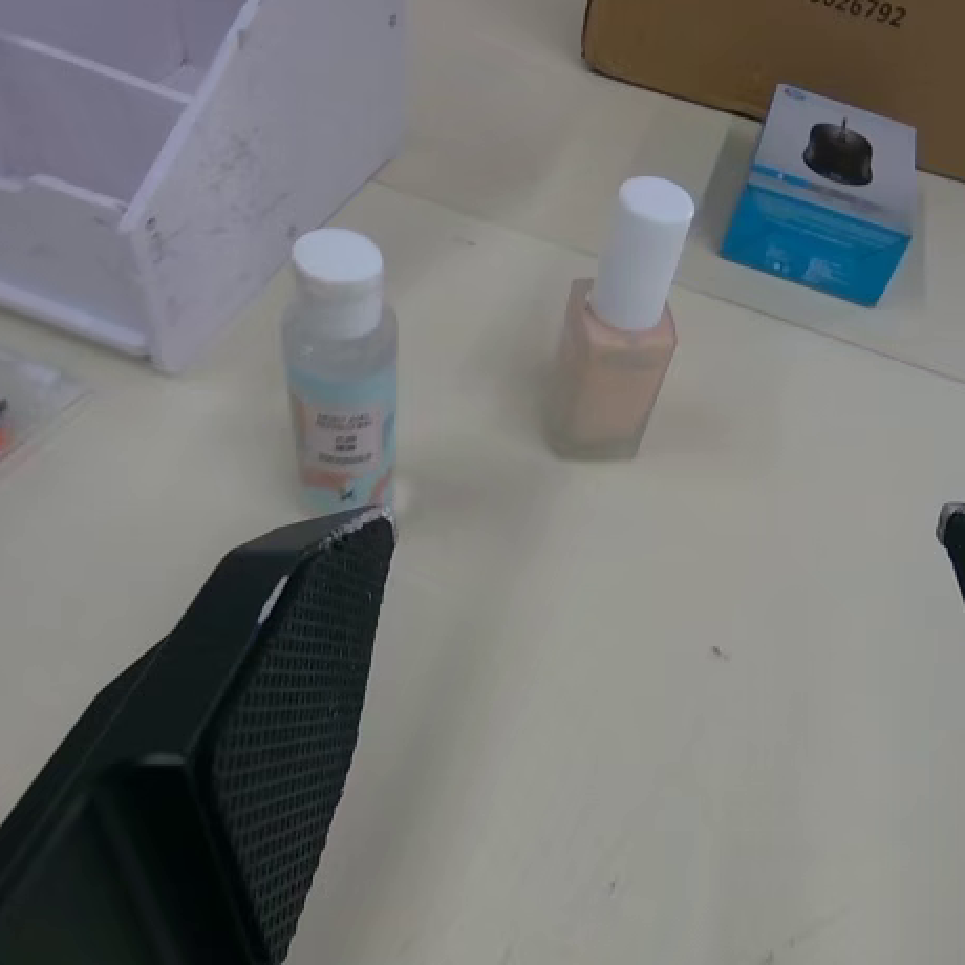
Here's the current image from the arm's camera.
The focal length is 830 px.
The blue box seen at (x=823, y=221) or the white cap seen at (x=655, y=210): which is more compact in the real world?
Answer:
The white cap
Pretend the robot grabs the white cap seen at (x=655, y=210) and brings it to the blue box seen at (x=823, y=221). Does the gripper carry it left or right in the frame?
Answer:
Right
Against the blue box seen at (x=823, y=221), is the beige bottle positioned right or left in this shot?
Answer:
Left
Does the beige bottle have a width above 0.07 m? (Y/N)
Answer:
N
